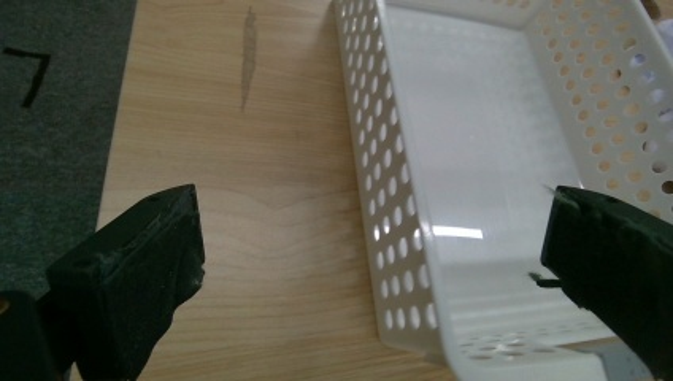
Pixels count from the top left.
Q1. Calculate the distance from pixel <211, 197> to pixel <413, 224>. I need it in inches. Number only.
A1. 4.5

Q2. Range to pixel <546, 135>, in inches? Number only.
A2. 11.2

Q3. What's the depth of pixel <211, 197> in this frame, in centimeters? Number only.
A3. 19.5

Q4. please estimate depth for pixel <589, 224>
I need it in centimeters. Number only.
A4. 7.6

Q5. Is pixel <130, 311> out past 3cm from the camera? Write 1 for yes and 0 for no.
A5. 1

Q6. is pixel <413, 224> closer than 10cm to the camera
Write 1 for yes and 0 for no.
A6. 0

